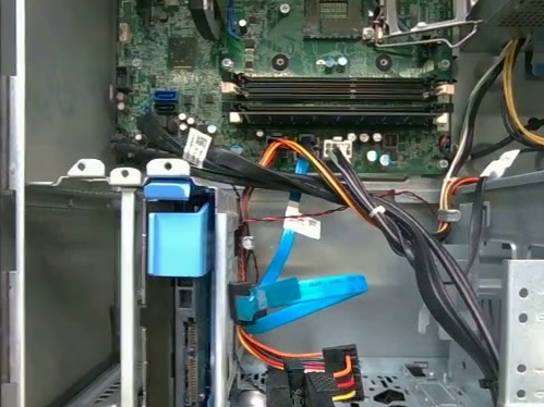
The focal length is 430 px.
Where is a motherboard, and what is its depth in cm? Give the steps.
Position in the image: (256, 51)
Edge pixels: (118, 57), (452, 69)
Size in pixels = sqrt((452 - 118)^2 + (69 - 57)^2) = 334 px
True size: about 24.3 cm
Depth = focal length * true size / size in pixels = 430 * 24.3 / 334 = 31.3 cm
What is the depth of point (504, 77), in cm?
28.7
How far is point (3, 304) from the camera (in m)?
0.167
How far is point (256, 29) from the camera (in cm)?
31.4
